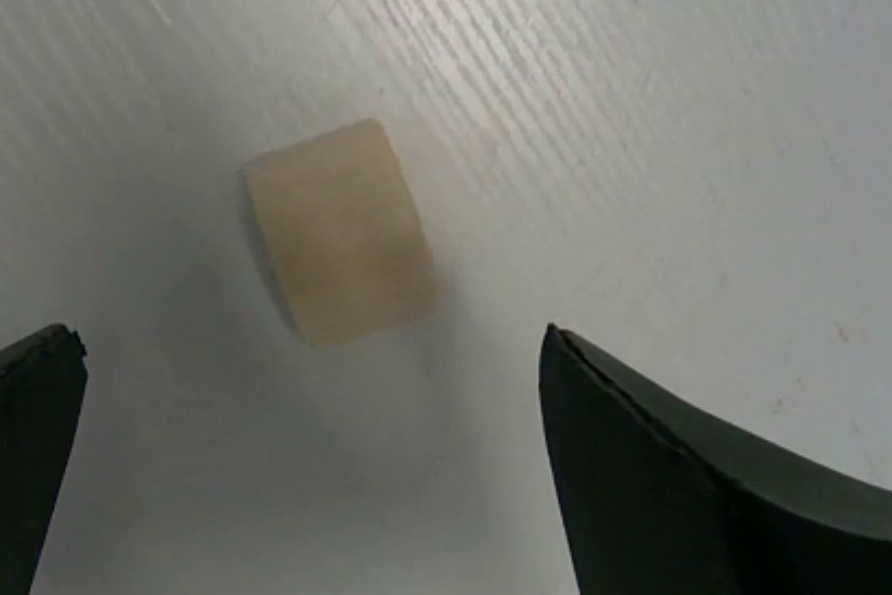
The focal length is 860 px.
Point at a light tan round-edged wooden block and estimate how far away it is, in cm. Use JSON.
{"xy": [332, 197], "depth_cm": 18.1}
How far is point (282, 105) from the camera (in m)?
0.176
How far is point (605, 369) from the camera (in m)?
0.121
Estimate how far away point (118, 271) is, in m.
0.182
